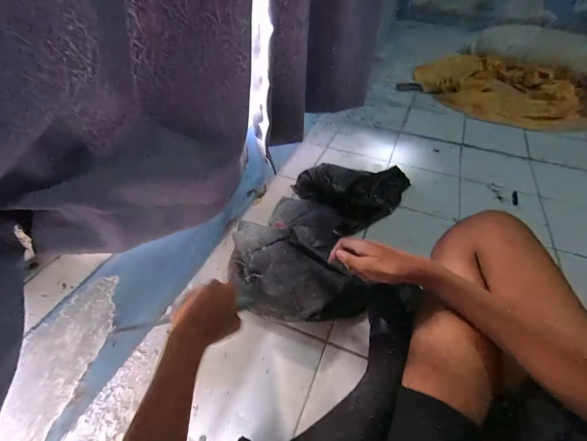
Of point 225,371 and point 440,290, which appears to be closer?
point 440,290

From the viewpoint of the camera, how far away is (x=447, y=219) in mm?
731

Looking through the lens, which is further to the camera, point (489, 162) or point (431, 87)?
point (431, 87)

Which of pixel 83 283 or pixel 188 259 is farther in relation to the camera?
pixel 188 259

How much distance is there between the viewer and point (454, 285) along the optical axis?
38.2 centimetres

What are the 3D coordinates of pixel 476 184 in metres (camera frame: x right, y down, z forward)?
(0.521, -0.102, 0.835)

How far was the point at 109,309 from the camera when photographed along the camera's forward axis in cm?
40.7

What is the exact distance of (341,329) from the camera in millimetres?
509

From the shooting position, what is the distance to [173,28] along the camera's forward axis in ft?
0.958

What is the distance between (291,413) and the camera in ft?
1.410

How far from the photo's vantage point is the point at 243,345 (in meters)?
0.496

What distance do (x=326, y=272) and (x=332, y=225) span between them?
191mm

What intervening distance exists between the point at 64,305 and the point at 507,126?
140.7 centimetres

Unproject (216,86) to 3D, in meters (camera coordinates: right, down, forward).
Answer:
(-0.089, -0.154, 0.339)

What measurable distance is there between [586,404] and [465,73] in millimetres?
1341

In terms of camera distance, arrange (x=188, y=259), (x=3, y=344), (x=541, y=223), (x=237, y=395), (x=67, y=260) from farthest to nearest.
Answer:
(x=541, y=223), (x=188, y=259), (x=237, y=395), (x=67, y=260), (x=3, y=344)

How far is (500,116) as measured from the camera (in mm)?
1166

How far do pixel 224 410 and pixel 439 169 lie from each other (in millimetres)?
823

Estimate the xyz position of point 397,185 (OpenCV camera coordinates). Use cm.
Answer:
(27.0, -9.2, 76.3)

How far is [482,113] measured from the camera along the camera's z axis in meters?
1.170

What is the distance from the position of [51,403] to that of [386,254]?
0.470 m

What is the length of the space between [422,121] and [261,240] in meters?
0.856

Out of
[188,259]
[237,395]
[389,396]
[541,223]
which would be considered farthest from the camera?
[541,223]
